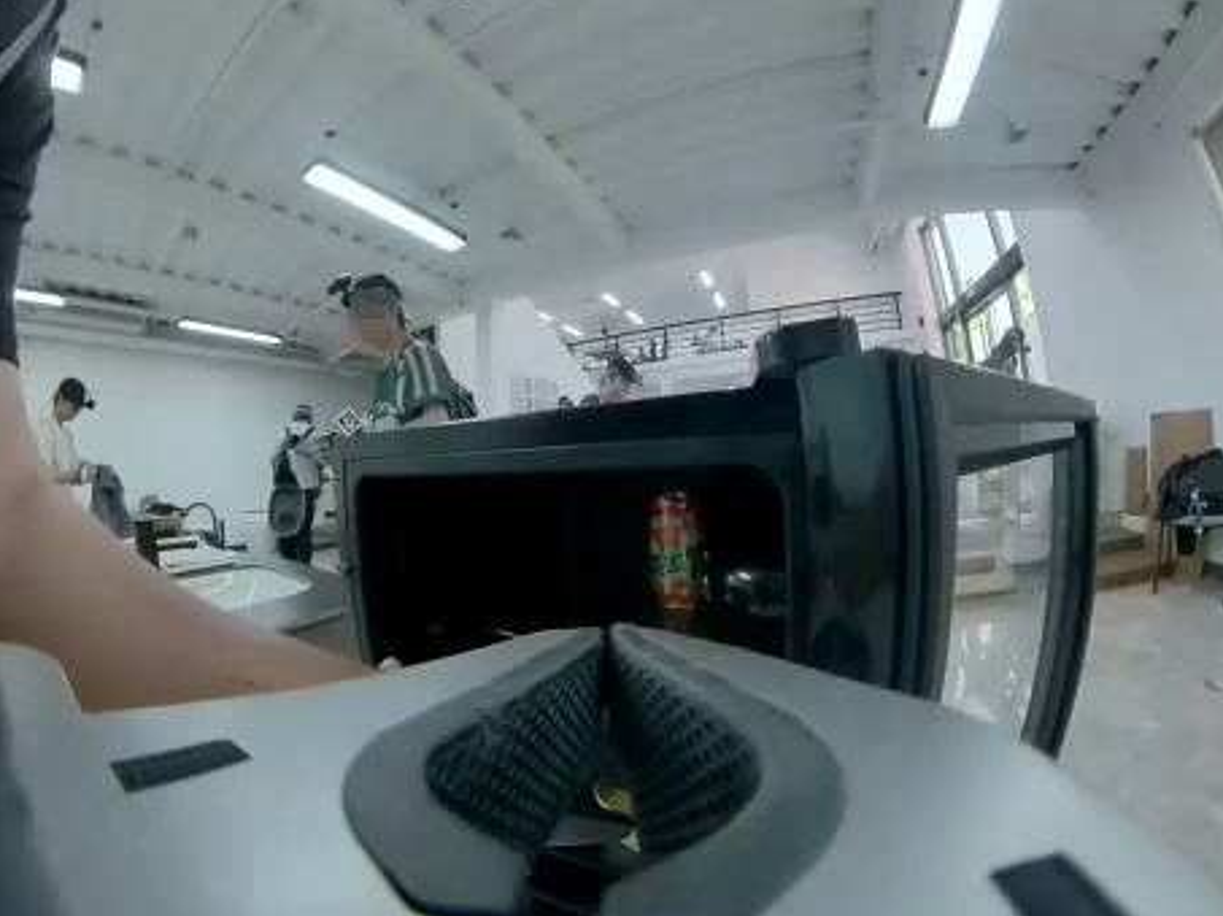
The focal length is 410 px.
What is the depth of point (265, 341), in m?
4.201
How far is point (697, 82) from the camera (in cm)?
182.1
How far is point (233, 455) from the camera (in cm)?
399.7
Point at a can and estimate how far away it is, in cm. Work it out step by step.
Location: (668, 530)
Endpoints: (663, 496), (676, 608)
Span in the image = √((676 - 663)² + (608 - 496)²) = 113 px
Real span ≈ 10.8 cm
Depth = focal length · real span / span in the image = 410 · 10.8 / 113 = 39.2 cm
